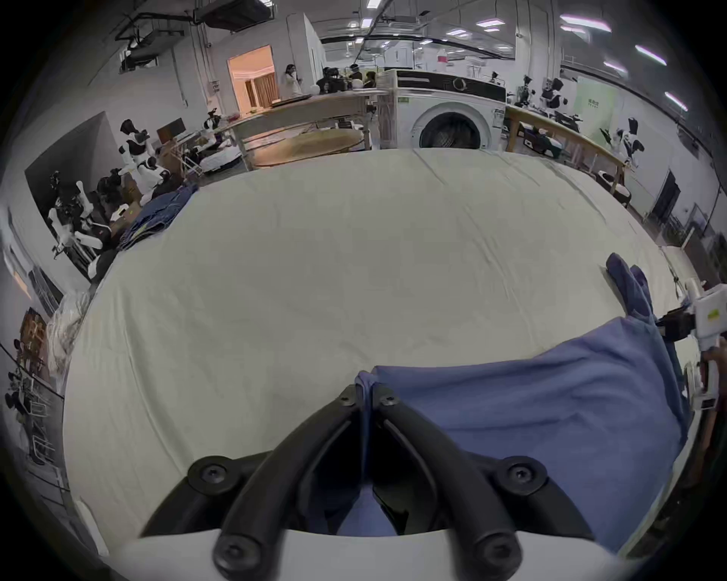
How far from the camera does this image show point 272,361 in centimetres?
19.1

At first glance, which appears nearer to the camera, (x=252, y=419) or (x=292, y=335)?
(x=252, y=419)

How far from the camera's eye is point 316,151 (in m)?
1.004

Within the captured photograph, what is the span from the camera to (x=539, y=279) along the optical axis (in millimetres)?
226

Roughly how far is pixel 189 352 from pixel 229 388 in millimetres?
82

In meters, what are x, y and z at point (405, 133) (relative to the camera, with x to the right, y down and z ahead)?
(0.196, -0.747, 0.834)

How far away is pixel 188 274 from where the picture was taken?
0.277m

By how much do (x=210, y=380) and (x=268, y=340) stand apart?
0.081 meters

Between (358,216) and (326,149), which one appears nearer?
(358,216)

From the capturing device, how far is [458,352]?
185mm

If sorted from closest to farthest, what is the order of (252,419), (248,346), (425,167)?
(252,419)
(248,346)
(425,167)

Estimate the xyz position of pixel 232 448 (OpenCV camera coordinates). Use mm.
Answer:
(-119, 144, 137)

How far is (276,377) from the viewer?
181mm

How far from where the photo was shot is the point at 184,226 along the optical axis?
382 millimetres

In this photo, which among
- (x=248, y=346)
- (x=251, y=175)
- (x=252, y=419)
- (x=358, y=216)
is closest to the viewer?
(x=252, y=419)

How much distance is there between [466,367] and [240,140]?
1.452 m

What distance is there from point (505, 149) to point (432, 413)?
1.389 m

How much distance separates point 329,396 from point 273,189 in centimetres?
44.7

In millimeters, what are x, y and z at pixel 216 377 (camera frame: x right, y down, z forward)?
(-154, 90, 180)

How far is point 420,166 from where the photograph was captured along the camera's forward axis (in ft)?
1.468

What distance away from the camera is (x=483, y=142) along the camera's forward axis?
849 mm

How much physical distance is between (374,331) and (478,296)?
123 millimetres

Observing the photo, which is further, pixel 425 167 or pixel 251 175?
pixel 251 175
